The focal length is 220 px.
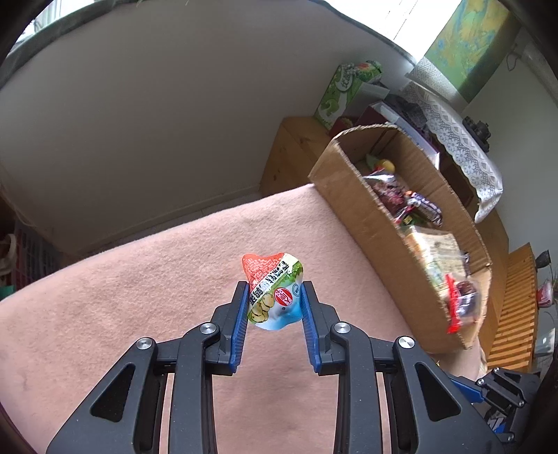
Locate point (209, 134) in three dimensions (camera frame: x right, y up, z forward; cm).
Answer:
(-20.5, 30.4, 59.6)

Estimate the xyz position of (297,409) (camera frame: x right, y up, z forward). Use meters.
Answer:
(0.018, -0.141, 0.127)

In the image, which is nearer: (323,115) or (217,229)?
(217,229)

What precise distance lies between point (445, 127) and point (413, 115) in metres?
0.19

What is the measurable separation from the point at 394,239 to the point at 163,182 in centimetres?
72.6

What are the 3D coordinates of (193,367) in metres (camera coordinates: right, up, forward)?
(-0.027, -0.044, 0.056)

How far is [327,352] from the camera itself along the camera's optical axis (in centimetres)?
6.9

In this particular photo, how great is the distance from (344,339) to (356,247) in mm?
151

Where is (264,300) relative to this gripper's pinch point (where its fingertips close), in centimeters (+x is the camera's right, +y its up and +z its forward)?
(-0.5, 0.0, -2.5)

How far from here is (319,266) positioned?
0.19 metres

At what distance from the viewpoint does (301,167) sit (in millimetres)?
708

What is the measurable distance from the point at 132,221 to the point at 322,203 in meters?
0.81

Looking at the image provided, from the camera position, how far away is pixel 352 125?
632 mm

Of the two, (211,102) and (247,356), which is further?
(211,102)

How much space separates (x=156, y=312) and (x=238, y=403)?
0.302 feet

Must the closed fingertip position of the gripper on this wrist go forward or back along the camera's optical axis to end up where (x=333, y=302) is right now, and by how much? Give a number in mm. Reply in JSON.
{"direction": "forward", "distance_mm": 45}

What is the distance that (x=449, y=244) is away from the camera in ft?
0.66

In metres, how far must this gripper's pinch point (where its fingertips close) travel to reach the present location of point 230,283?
0.05

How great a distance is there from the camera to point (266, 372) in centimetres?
13.7

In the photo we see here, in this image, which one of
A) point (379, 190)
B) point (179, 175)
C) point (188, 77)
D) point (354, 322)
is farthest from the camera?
point (179, 175)

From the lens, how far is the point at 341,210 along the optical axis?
0.674 ft

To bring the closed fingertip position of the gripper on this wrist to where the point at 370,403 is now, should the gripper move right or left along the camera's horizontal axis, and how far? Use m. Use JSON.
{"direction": "right", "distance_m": 0.027}

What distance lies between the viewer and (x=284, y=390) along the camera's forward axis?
0.13 meters

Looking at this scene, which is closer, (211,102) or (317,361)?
(317,361)

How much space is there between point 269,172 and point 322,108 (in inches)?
14.05

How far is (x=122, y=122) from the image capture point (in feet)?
1.25

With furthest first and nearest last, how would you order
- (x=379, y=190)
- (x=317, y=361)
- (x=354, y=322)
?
(x=379, y=190), (x=354, y=322), (x=317, y=361)
